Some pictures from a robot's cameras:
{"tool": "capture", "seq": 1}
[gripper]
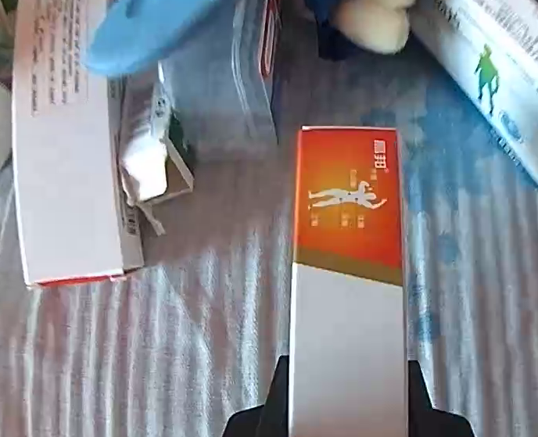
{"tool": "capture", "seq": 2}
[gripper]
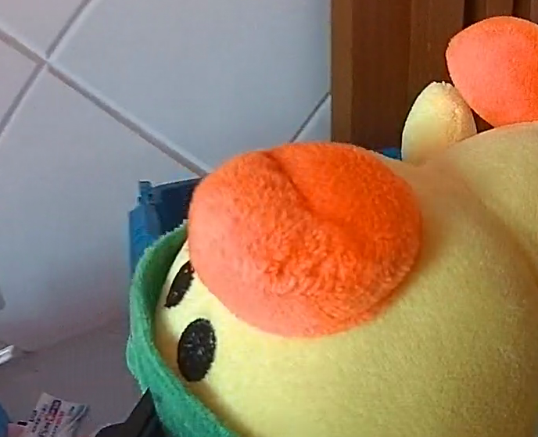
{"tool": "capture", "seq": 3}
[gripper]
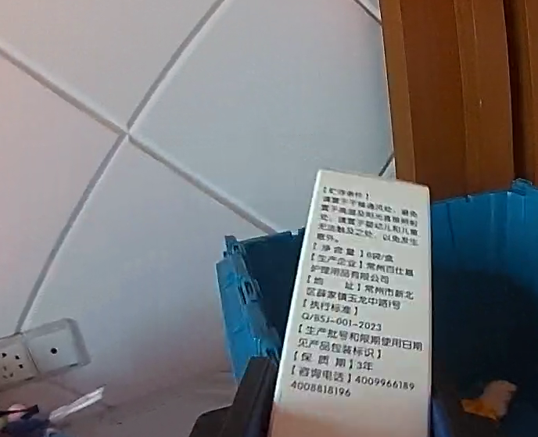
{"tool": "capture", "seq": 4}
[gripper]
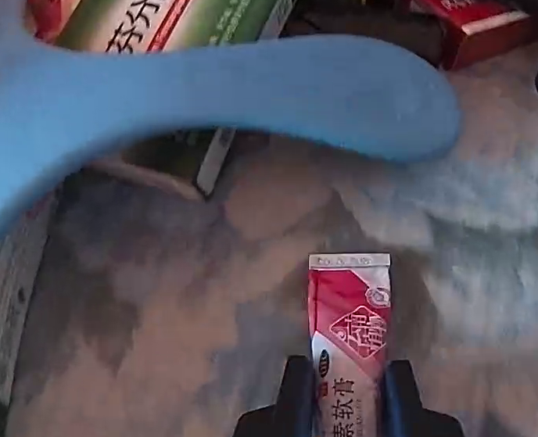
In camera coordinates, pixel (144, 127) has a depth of 131 millimetres.
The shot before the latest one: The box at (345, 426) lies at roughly 94 millimetres from the camera.
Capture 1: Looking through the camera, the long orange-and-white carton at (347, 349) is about 96 millimetres away.
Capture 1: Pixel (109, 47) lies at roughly 126 millimetres from the camera.
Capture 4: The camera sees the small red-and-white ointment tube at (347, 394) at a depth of 110 millimetres.
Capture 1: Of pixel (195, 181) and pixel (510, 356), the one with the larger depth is pixel (195, 181).
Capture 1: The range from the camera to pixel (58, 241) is 153 millimetres.
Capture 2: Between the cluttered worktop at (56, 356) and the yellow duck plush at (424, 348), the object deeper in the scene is the cluttered worktop.
